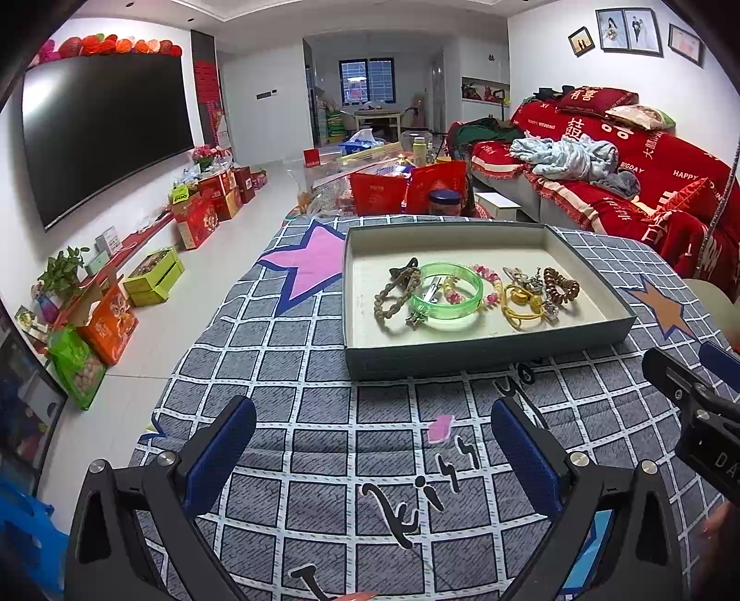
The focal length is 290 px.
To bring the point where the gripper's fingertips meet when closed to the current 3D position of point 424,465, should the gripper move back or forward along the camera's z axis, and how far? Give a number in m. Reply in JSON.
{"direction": "forward", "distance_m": 0.031}

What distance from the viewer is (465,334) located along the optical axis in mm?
243

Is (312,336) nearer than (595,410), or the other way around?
(595,410)

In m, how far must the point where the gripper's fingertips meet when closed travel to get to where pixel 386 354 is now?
0.068

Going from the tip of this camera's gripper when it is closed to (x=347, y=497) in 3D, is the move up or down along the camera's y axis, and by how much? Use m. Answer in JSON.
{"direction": "down", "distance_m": 0.075}

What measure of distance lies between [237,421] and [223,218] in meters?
2.606

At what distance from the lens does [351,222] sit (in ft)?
1.465

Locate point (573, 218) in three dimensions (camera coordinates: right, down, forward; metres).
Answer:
(0.930, -0.454, 1.031)

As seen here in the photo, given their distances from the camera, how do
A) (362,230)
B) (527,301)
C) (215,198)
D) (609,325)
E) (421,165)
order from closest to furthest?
(609,325) < (527,301) < (362,230) < (421,165) < (215,198)

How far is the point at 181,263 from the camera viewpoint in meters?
1.519

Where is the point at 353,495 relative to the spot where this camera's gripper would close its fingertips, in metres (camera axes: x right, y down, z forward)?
(-0.012, 0.074, 0.018)

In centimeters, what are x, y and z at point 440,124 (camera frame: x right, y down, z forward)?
(131.8, -379.7, 461.2)

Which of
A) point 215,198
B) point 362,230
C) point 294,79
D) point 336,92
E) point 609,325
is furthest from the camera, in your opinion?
point 336,92

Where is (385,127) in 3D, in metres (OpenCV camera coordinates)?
(0.256, -3.862, 4.904)

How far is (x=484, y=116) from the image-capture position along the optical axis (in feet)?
11.516

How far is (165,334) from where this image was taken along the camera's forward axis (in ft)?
3.662

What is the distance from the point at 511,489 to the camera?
0.461 feet

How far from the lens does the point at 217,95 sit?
7.746 ft

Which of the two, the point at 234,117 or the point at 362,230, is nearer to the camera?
the point at 362,230

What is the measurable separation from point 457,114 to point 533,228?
475.1cm

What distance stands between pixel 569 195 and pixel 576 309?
1.212m

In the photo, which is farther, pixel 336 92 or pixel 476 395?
pixel 336 92

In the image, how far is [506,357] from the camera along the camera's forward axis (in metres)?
0.209

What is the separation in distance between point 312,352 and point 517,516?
0.204 meters

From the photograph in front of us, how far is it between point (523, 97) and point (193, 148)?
3.600m

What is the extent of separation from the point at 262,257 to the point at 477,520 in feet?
1.263

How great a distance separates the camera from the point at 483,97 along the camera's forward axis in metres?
3.325
